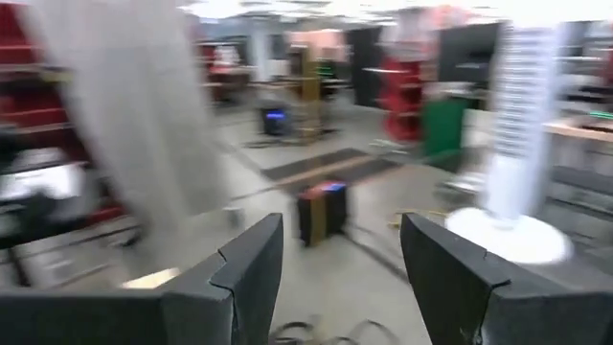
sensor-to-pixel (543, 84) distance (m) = 1.02
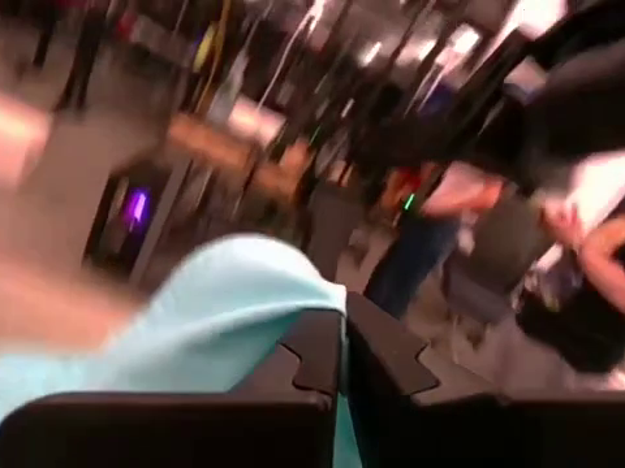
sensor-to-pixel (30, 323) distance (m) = 0.34
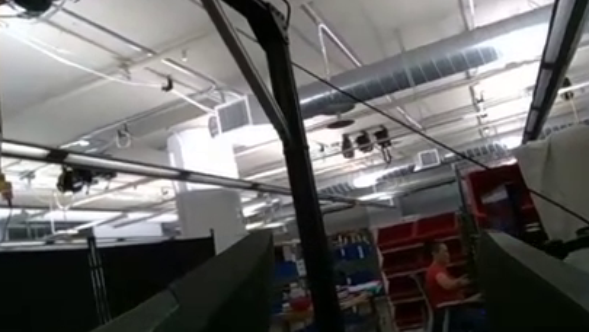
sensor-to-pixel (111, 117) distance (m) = 4.62
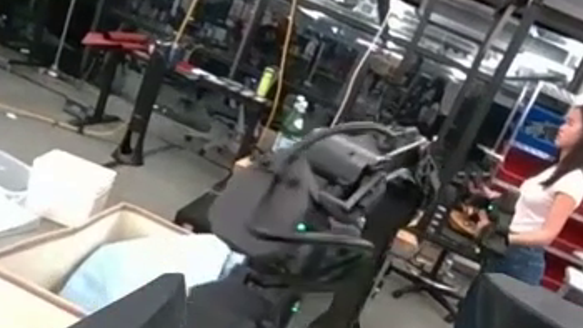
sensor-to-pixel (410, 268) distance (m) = 4.17
